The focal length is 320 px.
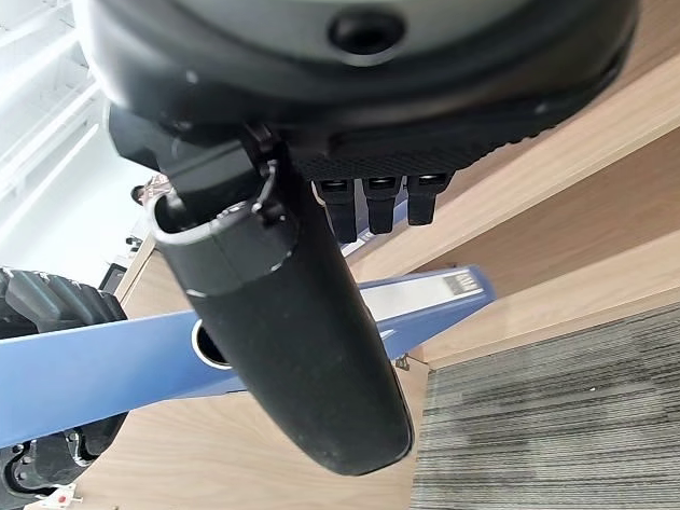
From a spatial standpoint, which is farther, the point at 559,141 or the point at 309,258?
the point at 559,141

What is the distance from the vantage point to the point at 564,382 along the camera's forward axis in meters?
0.576

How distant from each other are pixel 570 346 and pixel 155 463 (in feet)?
2.260

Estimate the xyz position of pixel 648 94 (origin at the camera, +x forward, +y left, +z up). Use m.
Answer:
(0.338, -0.320, 0.166)

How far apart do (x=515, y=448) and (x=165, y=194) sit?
0.741 metres

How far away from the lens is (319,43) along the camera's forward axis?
0.144 ft

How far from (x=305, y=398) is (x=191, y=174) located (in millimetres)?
53

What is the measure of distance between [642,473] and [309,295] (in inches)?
26.11

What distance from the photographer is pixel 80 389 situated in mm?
128

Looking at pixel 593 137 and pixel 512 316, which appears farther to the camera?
pixel 512 316

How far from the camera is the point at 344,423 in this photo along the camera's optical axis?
7.9 cm

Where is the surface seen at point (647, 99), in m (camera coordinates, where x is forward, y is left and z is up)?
(0.336, -0.317, 0.160)

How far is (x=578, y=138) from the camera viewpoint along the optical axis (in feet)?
1.243

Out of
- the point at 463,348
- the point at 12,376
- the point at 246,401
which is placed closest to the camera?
the point at 12,376

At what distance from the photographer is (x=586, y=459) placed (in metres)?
0.509

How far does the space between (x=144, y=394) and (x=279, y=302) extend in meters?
0.110

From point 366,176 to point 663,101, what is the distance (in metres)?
0.418

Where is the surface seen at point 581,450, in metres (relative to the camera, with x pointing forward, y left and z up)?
(0.520, -0.393, -0.318)

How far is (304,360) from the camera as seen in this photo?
70 millimetres

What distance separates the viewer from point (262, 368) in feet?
0.231

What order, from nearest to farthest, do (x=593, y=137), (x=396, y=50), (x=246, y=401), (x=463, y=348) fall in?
(x=396, y=50)
(x=593, y=137)
(x=246, y=401)
(x=463, y=348)

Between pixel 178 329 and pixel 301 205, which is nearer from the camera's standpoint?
pixel 301 205

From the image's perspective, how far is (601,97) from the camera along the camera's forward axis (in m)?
0.380
